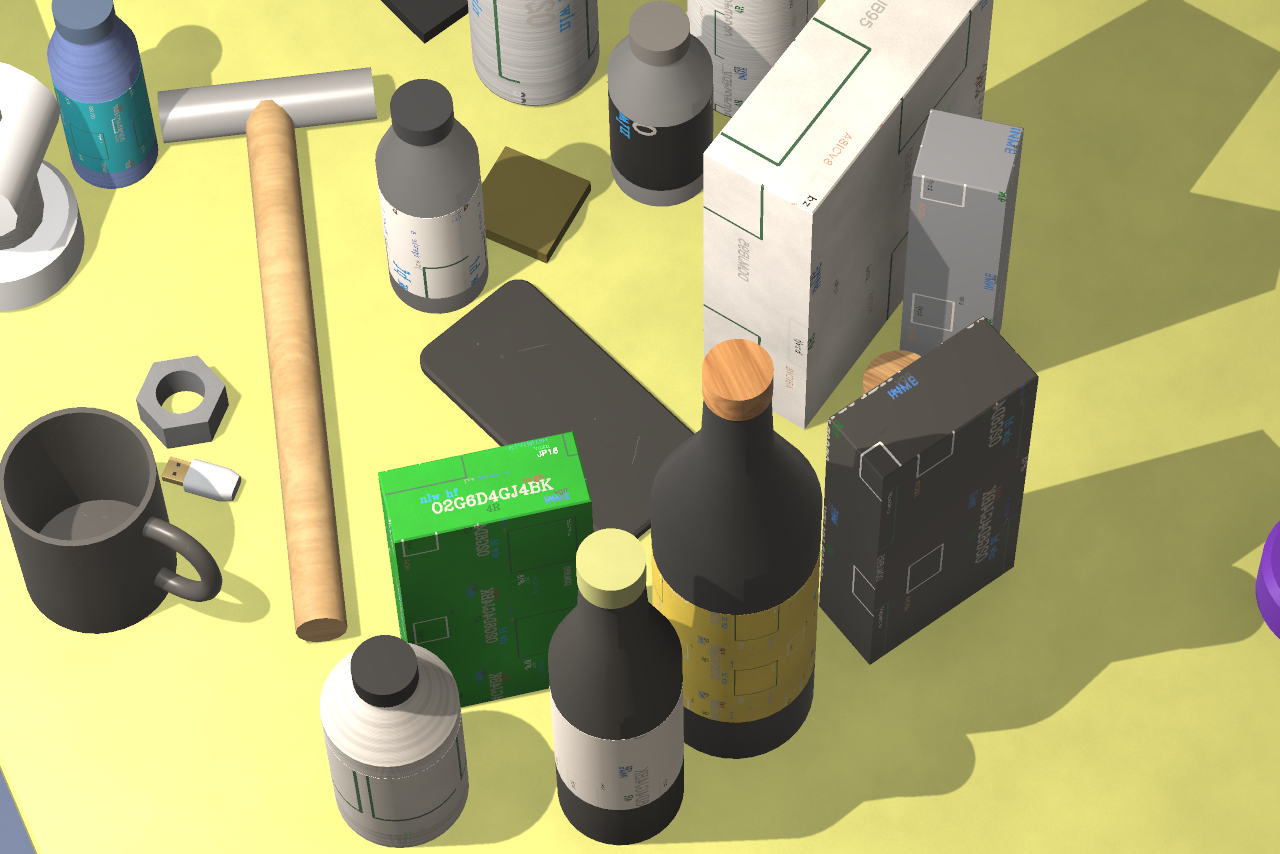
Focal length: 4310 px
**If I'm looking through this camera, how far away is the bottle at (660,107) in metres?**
The bottle at (660,107) is at a depth of 2.12 m.

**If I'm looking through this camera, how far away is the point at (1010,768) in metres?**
The point at (1010,768) is at a depth of 2.04 m.

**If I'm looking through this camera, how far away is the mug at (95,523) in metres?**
The mug at (95,523) is at a depth of 2.11 m.

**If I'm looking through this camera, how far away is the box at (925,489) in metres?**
The box at (925,489) is at a depth of 1.95 m.

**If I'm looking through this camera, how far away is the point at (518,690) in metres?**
The point at (518,690) is at a depth of 2.06 m.

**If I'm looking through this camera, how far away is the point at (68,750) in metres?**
The point at (68,750) is at a depth of 2.05 m.

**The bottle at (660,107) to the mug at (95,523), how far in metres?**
The distance from the bottle at (660,107) to the mug at (95,523) is 0.34 m.

